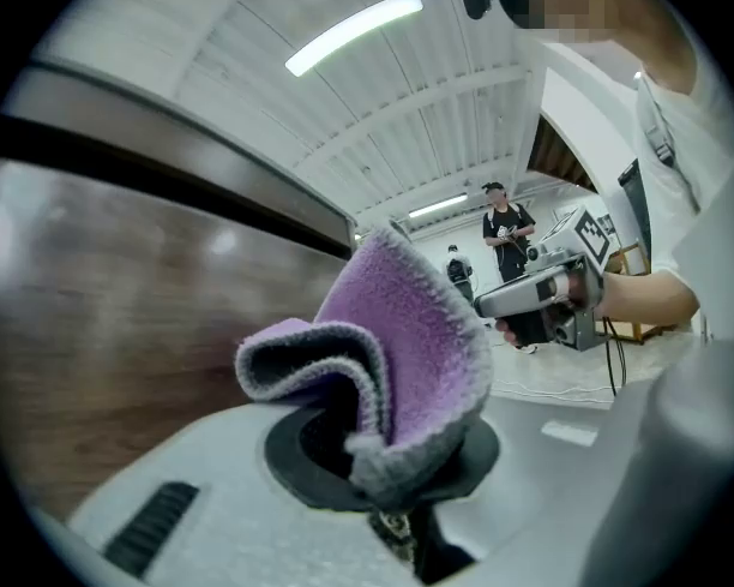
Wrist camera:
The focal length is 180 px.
<question>Which is more close to camera, the spot at pixel (422,355) or the spot at pixel (385,179)?</question>
<answer>The spot at pixel (422,355)</answer>
<question>Which has more distance from the camera: the spot at pixel (398,315) or the spot at pixel (403,214)?</question>
<answer>The spot at pixel (403,214)</answer>
<question>Please give distance of the spot at pixel (403,214) from the spot at pixel (531,209). In millimeters, please.</question>
<answer>Roughly 3155 millimeters</answer>
<question>How far away does the cloth seen at (399,346) sit from the point where this was shot (millimeters)?</question>
<answer>Roughly 76 millimeters</answer>
<question>Estimate the distance from the camera to the spot at pixel (300,300). In millimeters, please.</question>
<answer>Roughly 159 millimeters</answer>
<question>Find the depth of the spot at pixel (381,323). In millimeters, please.</question>
<answer>Roughly 77 millimeters</answer>
